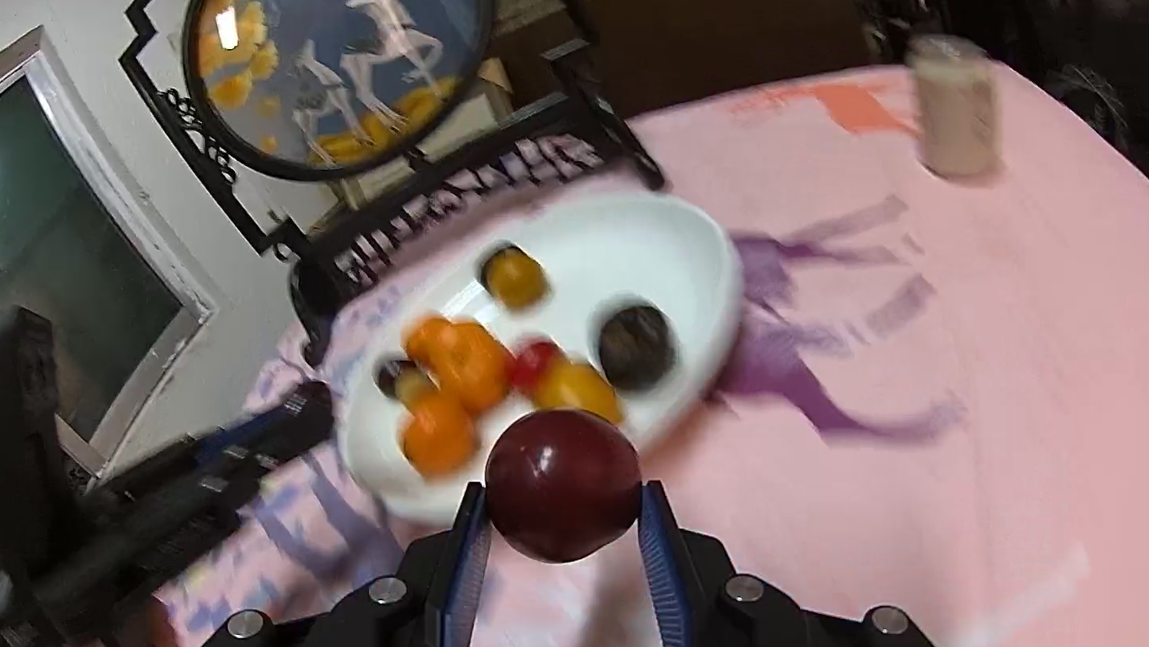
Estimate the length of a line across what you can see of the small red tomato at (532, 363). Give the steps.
Physical size ~ 3.0 cm
Edge pixels: (513, 386), (552, 342)
Size in the image = sqrt((552 - 513)**2 + (386 - 342)**2) = 59 px
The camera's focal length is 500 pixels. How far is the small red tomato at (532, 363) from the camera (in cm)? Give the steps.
Distance = focal length * physical size / size in the image = 500 * 3.0 / 59 = 25.4 cm
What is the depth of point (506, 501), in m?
0.118
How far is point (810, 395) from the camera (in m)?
0.200
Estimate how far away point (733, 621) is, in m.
0.072
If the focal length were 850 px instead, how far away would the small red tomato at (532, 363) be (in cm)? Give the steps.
Distance = focal length * physical size / size in the image = 850 * 3.0 / 59 = 43.2 cm
